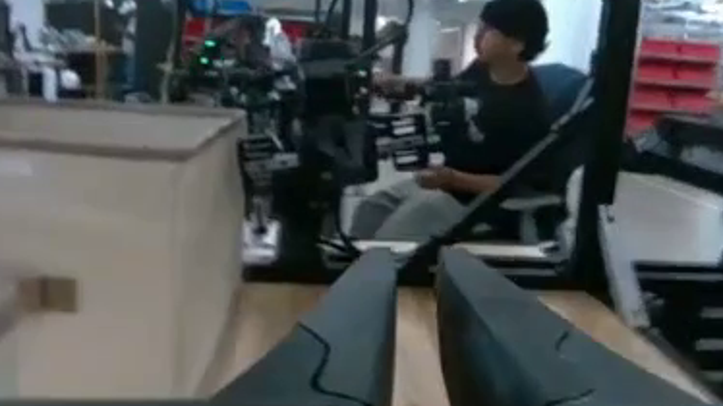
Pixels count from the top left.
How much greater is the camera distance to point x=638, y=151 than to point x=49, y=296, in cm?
61.0 centimetres
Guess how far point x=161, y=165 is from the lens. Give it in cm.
41.0 centimetres
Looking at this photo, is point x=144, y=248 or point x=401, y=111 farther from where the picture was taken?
Point x=401, y=111
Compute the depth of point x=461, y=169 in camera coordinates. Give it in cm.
184.4 centimetres
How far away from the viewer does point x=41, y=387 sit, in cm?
44.5 centimetres
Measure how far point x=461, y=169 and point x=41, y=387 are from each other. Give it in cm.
151.0 centimetres
